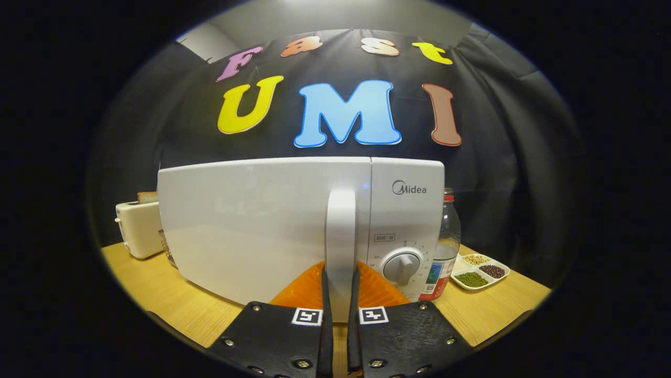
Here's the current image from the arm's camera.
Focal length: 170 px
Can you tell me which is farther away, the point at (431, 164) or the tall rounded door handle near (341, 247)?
point at (431, 164)
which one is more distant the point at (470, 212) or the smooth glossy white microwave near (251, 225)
point at (470, 212)
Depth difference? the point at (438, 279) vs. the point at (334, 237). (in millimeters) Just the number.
66
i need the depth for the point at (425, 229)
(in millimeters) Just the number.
142
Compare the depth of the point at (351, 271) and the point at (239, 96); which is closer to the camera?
point at (351, 271)
